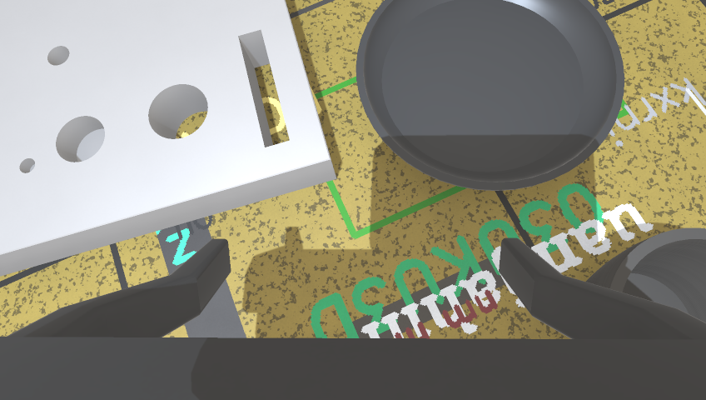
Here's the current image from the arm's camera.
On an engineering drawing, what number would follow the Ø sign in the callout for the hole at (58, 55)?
1.2 cm.
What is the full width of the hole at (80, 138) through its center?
2.5 cm.
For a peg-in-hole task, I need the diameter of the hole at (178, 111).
3.0 cm.
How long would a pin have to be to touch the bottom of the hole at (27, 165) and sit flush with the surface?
0.6 cm.
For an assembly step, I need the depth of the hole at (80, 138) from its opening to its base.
1.4 cm.
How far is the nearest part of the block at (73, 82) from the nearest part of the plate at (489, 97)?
2.3 cm.
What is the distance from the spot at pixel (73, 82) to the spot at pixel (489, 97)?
21.6 cm.
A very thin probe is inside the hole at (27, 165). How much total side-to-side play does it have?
0.8 cm.
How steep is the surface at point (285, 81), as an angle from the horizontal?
0 degrees.
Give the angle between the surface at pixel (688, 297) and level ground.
76 degrees.
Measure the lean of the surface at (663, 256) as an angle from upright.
11 degrees.
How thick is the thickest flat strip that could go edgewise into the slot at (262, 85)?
1.2 cm.
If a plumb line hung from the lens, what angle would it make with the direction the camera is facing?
16 degrees.
